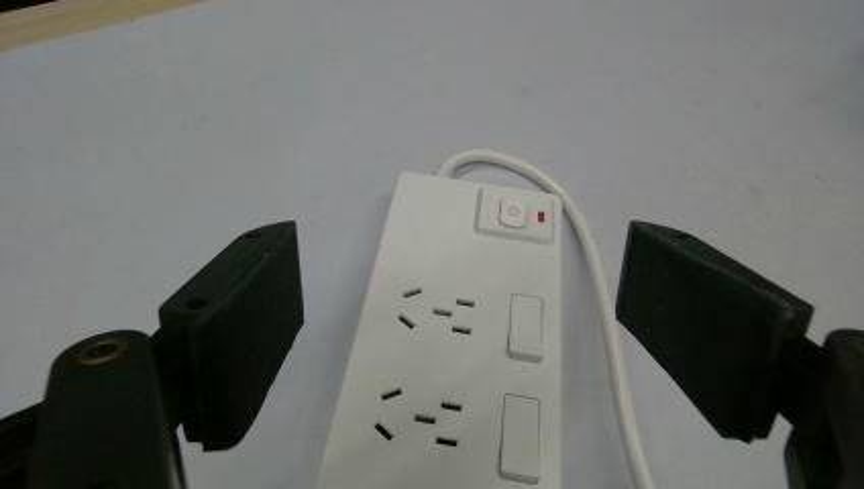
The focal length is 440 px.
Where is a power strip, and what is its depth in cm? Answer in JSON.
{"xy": [449, 418], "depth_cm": 16.6}
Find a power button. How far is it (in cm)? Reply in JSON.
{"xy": [514, 206], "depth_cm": 22.1}
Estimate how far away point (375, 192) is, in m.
0.258
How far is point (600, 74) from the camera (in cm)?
32.7
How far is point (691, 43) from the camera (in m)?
0.353
